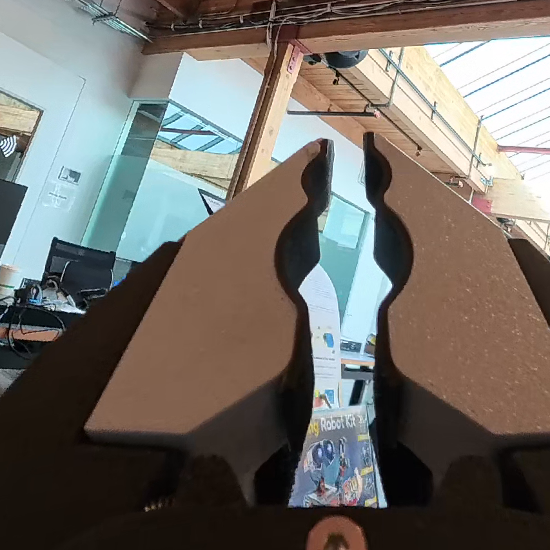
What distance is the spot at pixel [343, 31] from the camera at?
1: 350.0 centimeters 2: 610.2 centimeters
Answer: 1
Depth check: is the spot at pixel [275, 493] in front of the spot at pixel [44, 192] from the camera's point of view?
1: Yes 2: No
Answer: 1
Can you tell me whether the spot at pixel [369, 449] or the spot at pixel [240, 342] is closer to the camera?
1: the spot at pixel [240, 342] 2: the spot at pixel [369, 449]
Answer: 1
